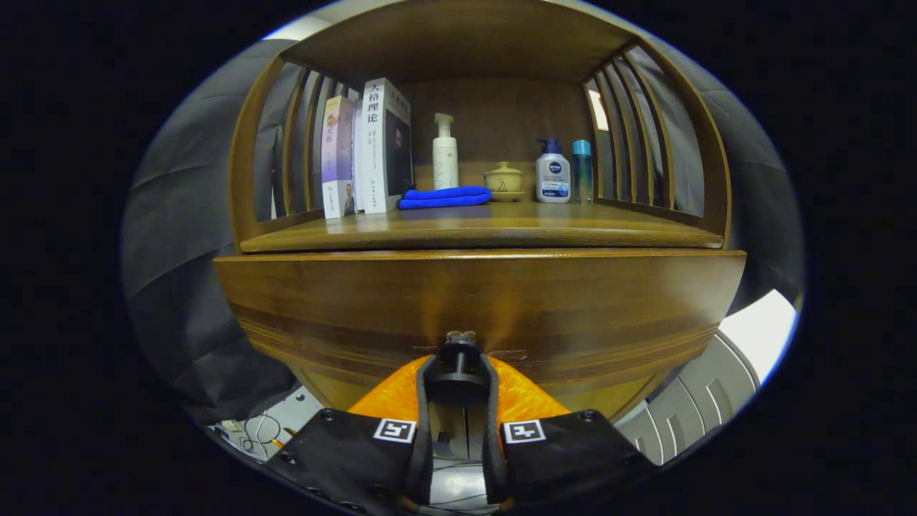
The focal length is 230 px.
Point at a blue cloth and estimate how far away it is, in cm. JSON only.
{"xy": [466, 196], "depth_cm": 33.0}
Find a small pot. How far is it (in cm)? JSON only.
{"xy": [504, 178], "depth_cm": 37.1}
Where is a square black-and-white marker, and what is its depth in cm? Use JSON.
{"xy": [520, 431], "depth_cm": 6.3}
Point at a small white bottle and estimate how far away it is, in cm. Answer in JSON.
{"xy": [552, 165], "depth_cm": 35.3}
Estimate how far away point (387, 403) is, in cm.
8.7
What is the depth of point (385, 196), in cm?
31.2
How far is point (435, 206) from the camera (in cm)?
32.2
